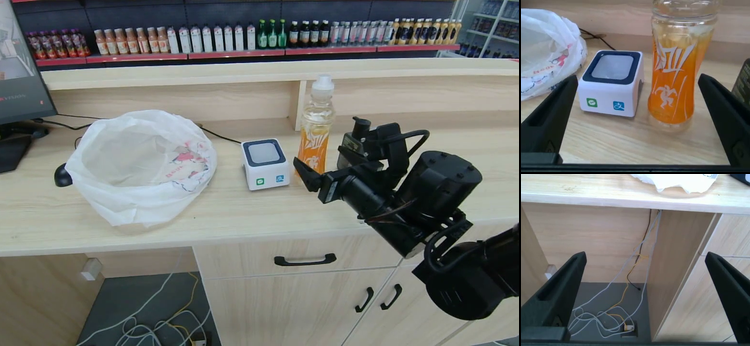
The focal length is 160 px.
Input: In this picture, how far from the camera is the bottle at 676,81? Answer in a sentence.
Output: The depth at the bottle at 676,81 is 18.6 cm.
Input: What's the camera depth reading for the scanner at 611,83? Answer in a sentence.
Output: The estimated depth of the scanner at 611,83 from the camera is 24.1 cm.
Input: How distant is the bottle at 676,81 from the scanner at 611,83? Answer in a sentence.
Output: The 3D distance between the scanner at 611,83 and the bottle at 676,81 comes to 10.1 cm.
Input: What is the true 3D distance from the point at 605,119 to the point at 541,62? Reply in plain English.
Output: Straight-line distance, the point at 605,119 to the point at 541,62: 29.6 cm.
Input: Depth reading at the point at 726,12? Answer in a sentence.
Output: The image puts the point at 726,12 at a depth of 44.0 cm.
Input: Depth of the point at 605,119 from the viewer? Answer in a sentence.
Output: Measured from the camera, the point at 605,119 is 26.2 cm away.
